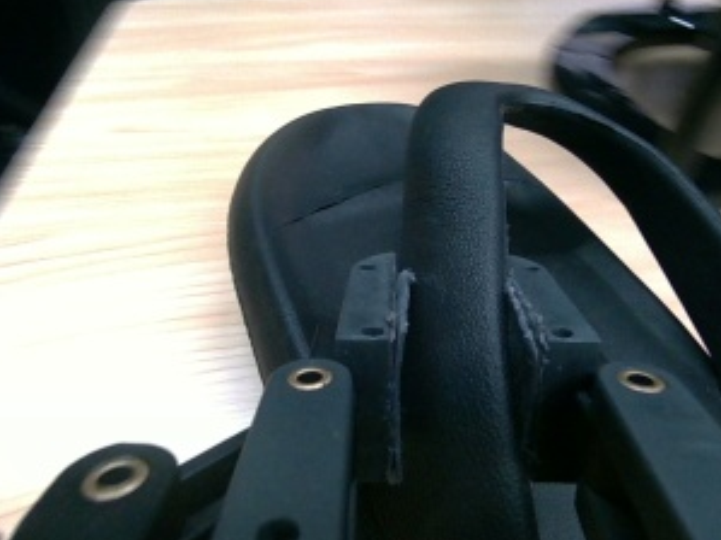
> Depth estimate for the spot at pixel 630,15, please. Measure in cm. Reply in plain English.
The distance between the lens and the spot at pixel 630,15 is 38.6 centimeters.
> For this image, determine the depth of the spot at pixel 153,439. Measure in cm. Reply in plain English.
The camera is separated from the spot at pixel 153,439 by 16.0 centimeters.
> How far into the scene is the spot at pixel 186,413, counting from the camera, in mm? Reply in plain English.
The camera sees the spot at pixel 186,413 at a depth of 167 millimeters.
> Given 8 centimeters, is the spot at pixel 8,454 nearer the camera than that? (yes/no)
No.
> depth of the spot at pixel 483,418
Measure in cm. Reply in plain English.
The range from the camera to the spot at pixel 483,418 is 8.0 centimeters.
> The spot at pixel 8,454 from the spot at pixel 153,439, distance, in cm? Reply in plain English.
The spot at pixel 8,454 and the spot at pixel 153,439 are 4.1 centimeters apart.
